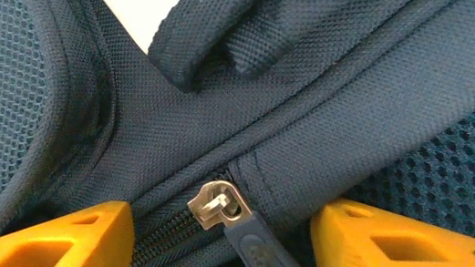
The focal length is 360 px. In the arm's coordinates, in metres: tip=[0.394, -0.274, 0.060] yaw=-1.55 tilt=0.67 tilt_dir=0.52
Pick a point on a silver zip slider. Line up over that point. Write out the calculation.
Silver zip slider: pixel (218, 201)
Going straight down, the gripper lands at: (219, 213)
Error right in the picture ≈ 0.004 m
Error up in the picture ≈ 0.005 m
Picture right, in the arm's axes = (cos(yaw), sin(yaw)) = (cos(-1.55), sin(-1.55)) = (0.021, -1.000)
Picture up, in the arm's axes = (-sin(yaw), cos(yaw)) = (1.000, 0.021)
Move = error right × picture right + error up × picture up = 0.004 × (0.021, -1.000) + 0.005 × (1.000, 0.021) = (0.005, -0.004) m
Goal = tip + move = (0.394, -0.274) + (0.005, -0.004) = (0.399, -0.278) m
Length of the move = √(0.005² + (-0.004)²) = 0.006 m
Lined up already (within 0.02 m)? 0.006 < 0.02, so yes
